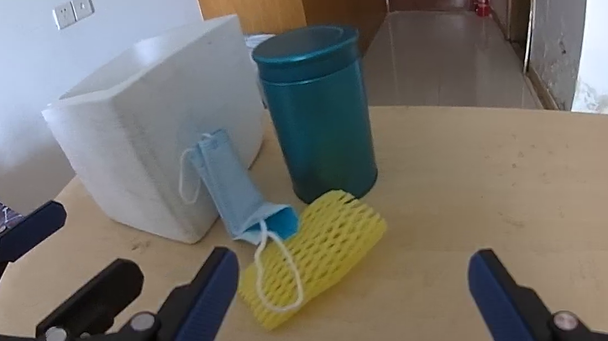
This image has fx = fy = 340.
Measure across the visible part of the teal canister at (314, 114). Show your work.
Real span: about 7.7 cm
Endpoints: (272, 120), (367, 107)
Span in pixels = sqrt((367 - 272)^2 + (120 - 107)^2) = 96 px
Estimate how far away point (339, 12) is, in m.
1.95
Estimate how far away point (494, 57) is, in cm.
232.1
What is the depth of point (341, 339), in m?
0.20
